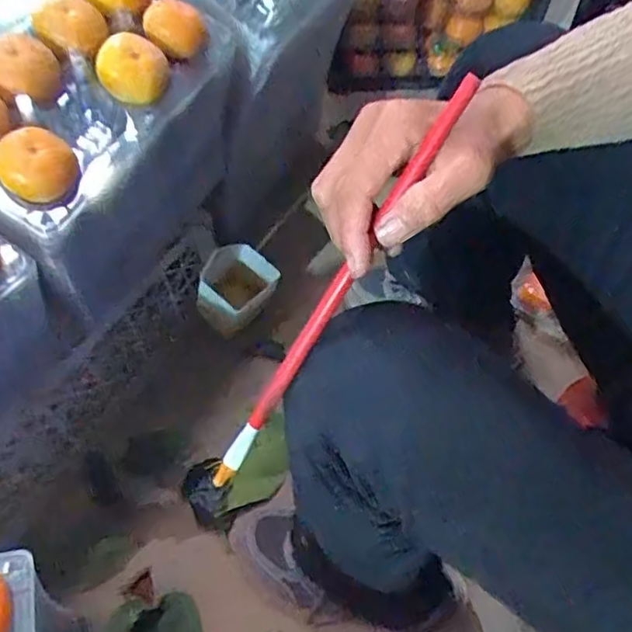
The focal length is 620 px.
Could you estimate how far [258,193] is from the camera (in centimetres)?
100.8

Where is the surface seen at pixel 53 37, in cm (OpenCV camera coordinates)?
(-21.2, -22.4, 49.8)

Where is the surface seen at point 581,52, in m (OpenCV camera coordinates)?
(0.161, -0.160, 0.376)

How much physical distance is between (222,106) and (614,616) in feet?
1.848

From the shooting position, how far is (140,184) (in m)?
0.640

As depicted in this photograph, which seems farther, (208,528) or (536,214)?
(208,528)

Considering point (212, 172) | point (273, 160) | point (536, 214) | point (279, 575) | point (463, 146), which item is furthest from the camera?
point (273, 160)

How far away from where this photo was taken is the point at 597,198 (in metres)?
0.447

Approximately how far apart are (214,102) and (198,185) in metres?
0.165

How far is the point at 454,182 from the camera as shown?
30.1cm

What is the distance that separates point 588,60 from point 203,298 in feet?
1.774

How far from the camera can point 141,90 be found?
54.4 cm

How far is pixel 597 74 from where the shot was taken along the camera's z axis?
14.40 inches

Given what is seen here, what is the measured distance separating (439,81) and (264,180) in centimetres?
44.8

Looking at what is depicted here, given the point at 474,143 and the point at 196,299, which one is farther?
the point at 196,299

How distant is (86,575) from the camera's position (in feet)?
2.197

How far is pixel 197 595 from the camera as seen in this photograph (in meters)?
0.677

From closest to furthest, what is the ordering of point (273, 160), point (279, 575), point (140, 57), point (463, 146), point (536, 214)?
point (463, 146)
point (536, 214)
point (140, 57)
point (279, 575)
point (273, 160)

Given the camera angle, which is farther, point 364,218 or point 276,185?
point 276,185

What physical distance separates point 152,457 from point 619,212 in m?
0.557

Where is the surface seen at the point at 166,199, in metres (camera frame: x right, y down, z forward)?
(-0.176, -0.137, 0.726)

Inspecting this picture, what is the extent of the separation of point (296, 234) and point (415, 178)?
2.059 ft

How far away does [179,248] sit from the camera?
0.739 meters
